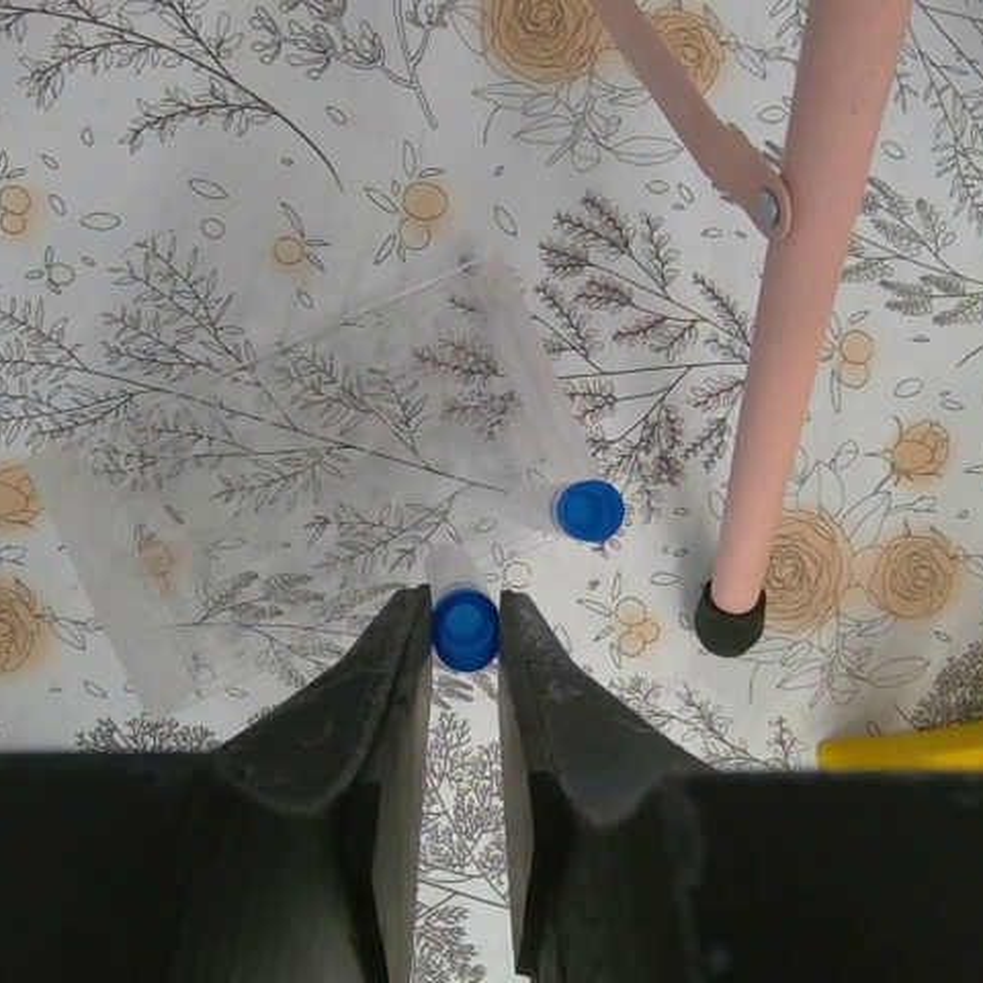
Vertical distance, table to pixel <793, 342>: 10.6 centimetres
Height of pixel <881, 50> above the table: 14.6 centimetres
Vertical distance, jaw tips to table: 11.4 centimetres
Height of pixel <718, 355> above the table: 0.0 centimetres
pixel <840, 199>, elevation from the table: 12.9 centimetres
